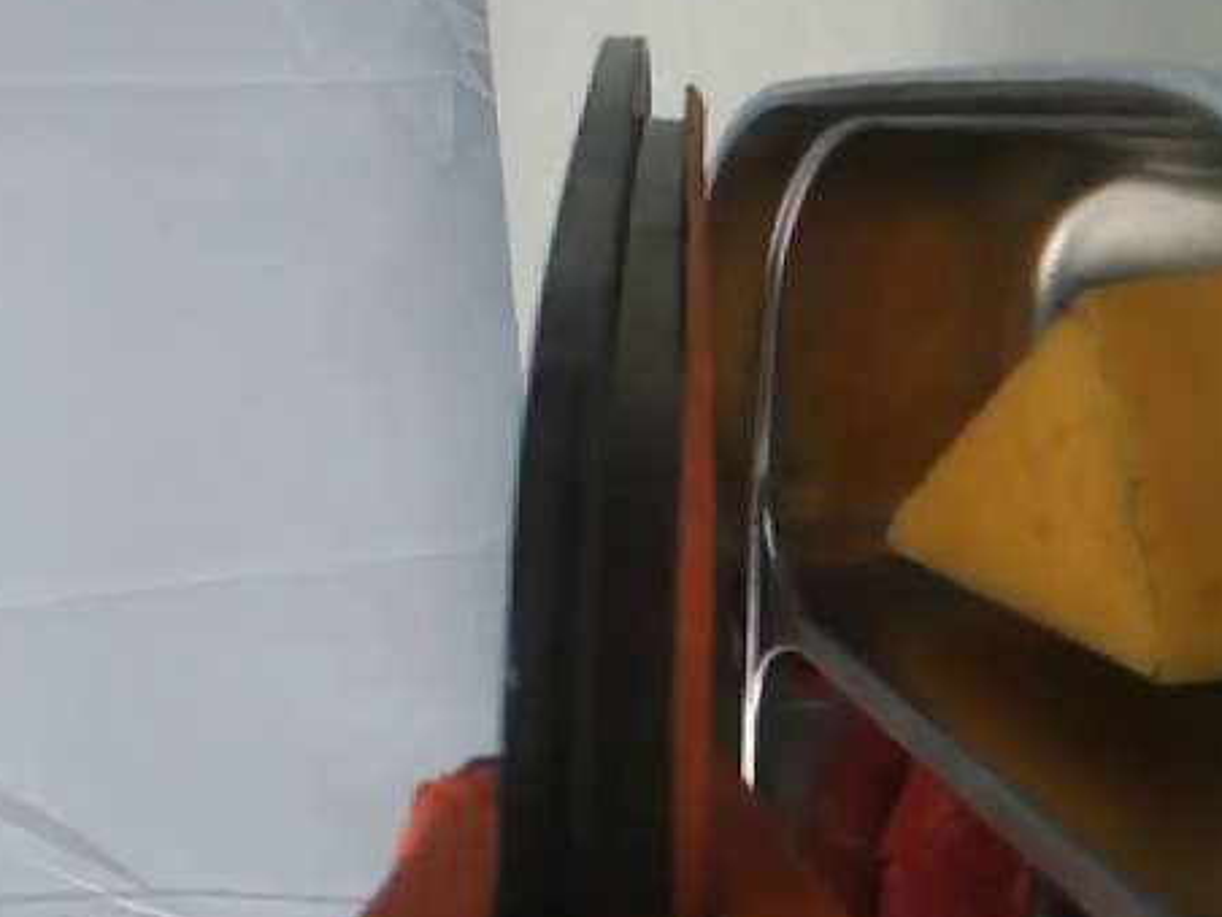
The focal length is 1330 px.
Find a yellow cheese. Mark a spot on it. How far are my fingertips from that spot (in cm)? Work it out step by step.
Where the fingertips would meet: pixel (601, 863), depth ≈ 12.0 cm
Yellow cheese: pixel (1169, 488), depth ≈ 16.2 cm
Forward = object depth - fingertip depth = 16.2 - 12.0 = 4.2 cm
Right of the fingertips ≈ 6.9 cm
Down from the fingertips ≈ -3.4 cm
Total distance = sqrt(forward^2 + right^2 + down^2) = sqrt(4.2^2 + 6.9^2 + (-3.4)^2) = 8.8 cm
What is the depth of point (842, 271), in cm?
23.4
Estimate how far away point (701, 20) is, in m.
0.379
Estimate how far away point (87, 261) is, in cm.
64.3
